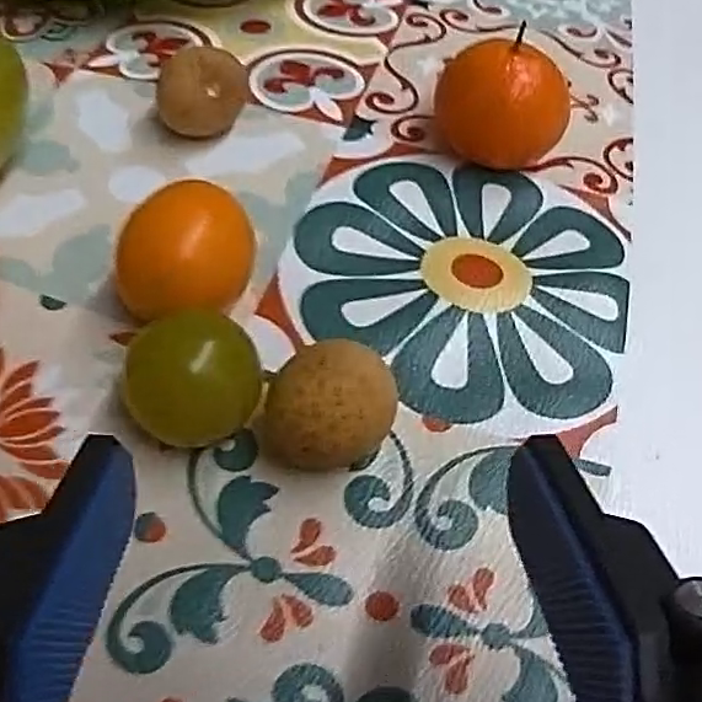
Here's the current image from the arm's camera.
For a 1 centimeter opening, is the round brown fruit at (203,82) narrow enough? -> no
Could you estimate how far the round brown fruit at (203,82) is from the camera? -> 21.3 centimeters
